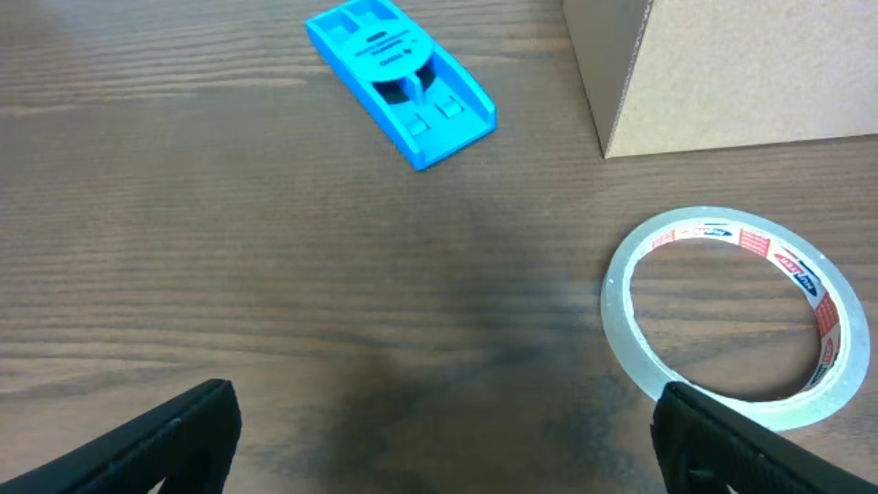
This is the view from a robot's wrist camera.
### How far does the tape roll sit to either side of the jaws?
right 0.122 meters

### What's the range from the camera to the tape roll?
0.194 meters

